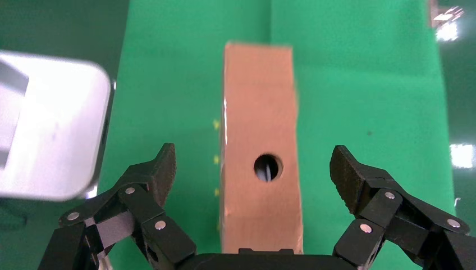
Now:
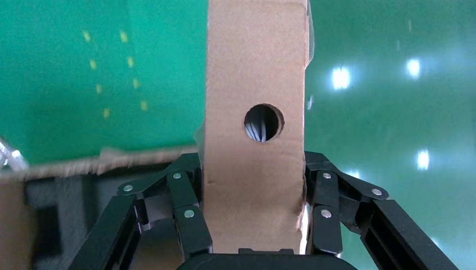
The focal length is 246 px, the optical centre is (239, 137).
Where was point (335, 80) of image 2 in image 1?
out of view
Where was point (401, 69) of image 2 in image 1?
out of view
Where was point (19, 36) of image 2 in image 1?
[149, 124]
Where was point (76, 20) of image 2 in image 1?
[207, 109]
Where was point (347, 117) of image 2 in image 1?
out of view
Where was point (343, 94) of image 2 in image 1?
out of view
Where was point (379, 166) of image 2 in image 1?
out of view
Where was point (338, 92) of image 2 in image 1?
out of view
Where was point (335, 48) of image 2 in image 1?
out of view
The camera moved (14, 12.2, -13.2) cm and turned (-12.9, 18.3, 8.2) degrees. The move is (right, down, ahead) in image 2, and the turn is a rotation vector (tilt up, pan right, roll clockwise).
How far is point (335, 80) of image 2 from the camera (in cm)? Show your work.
Match in image 1: out of view, so can't triangulate
Depth by eye ≈ 64.3 cm
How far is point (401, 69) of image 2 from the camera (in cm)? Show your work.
Match in image 1: out of view, so can't triangulate
Depth by eye ≈ 67.8 cm
